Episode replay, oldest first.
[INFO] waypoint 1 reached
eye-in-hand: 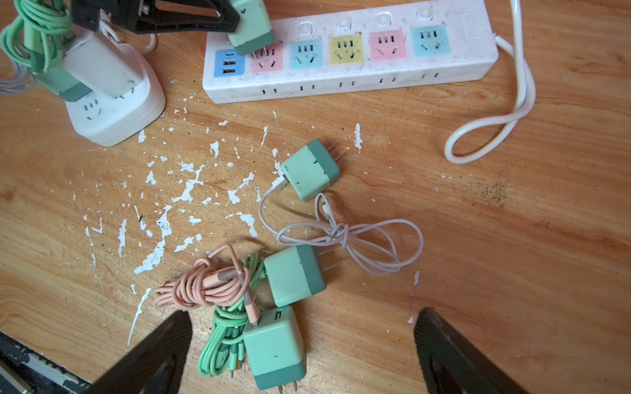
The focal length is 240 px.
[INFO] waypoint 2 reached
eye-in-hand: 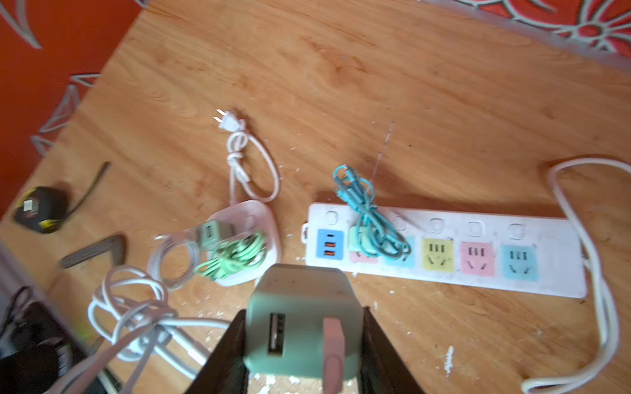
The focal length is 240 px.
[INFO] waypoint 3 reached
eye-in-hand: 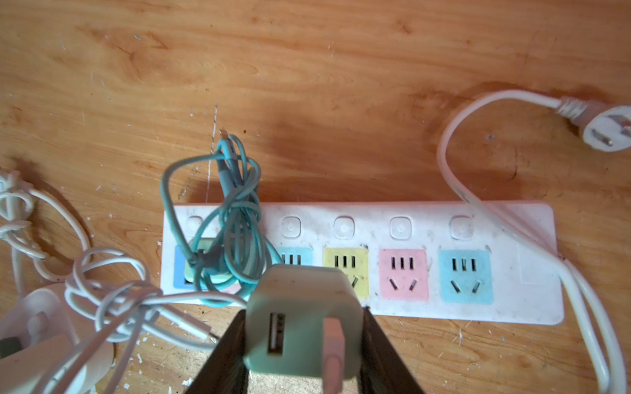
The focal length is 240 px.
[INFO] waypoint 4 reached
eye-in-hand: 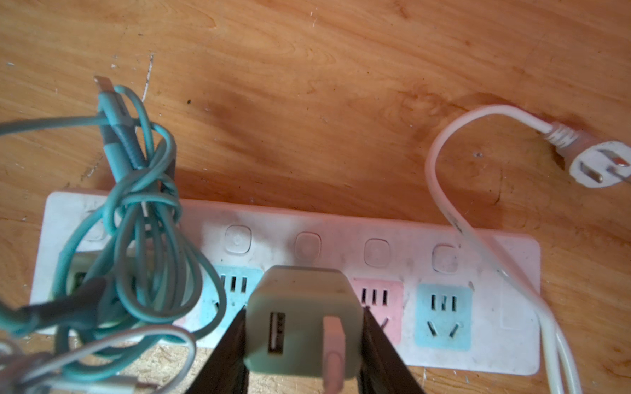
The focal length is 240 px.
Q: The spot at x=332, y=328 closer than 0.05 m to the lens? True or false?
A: false
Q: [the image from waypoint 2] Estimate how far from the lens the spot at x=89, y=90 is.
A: 0.438 m
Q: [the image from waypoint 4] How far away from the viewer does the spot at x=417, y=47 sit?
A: 0.186 m
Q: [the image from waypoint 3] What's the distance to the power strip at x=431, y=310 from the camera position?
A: 0.179 m
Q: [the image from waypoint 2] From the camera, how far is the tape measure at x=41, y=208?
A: 0.376 m
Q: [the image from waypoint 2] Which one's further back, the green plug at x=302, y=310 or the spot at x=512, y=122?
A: the spot at x=512, y=122
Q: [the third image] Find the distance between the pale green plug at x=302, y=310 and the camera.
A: 0.081 m
